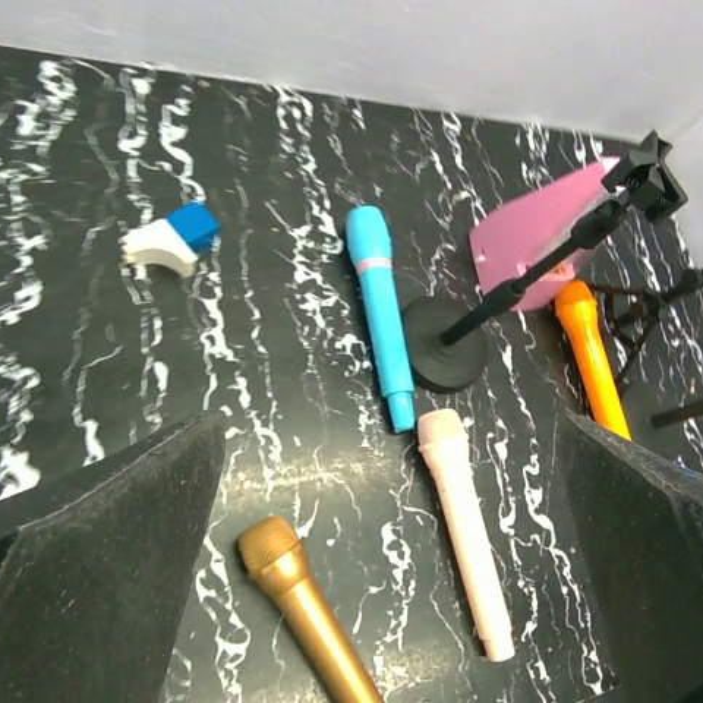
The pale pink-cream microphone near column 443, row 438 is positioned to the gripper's right.
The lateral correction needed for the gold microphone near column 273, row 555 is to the left.
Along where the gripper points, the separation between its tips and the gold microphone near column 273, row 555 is 8.5 centimeters.
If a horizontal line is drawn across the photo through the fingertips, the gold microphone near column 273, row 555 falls below it.
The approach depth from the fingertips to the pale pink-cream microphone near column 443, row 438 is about 20.7 centimeters.
